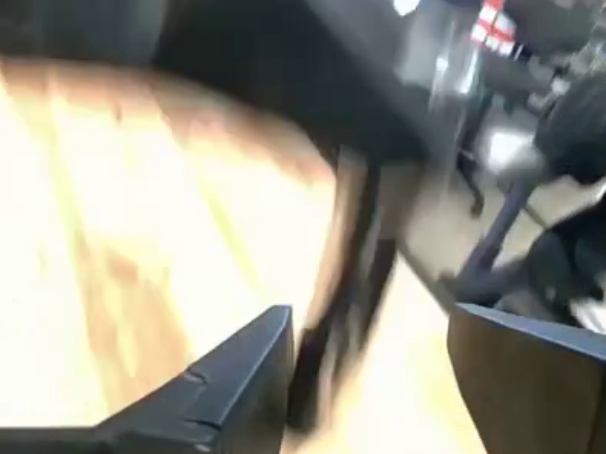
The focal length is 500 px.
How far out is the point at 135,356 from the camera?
27.7 centimetres

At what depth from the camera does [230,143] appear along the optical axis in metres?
0.49

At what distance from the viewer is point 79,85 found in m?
0.50

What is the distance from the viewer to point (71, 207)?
356 mm

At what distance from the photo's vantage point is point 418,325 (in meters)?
0.36

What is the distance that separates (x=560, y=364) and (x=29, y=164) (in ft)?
1.31

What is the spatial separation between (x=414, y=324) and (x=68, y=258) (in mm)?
239

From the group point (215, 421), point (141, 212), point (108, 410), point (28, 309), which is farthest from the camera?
point (141, 212)

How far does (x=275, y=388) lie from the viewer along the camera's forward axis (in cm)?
8.4

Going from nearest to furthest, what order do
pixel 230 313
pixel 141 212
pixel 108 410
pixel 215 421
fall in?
pixel 215 421
pixel 108 410
pixel 230 313
pixel 141 212

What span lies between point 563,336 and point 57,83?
51.9 cm

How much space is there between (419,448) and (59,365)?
0.662 ft

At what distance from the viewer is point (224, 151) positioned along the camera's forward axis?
1.578ft

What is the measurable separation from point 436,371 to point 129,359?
0.640 ft

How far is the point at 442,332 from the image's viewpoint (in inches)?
14.41

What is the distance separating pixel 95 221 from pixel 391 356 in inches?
8.80

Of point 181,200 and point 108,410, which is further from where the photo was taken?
point 181,200

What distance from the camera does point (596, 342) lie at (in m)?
0.07

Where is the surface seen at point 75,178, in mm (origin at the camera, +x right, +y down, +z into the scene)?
(-169, -36, 383)

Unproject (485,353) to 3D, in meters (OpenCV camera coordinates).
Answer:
(0.034, 0.024, 0.090)

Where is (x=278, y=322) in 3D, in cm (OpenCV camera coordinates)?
(-0.4, 1.8, 9.4)

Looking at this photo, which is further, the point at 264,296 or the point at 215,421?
the point at 264,296

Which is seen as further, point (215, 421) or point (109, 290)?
point (109, 290)
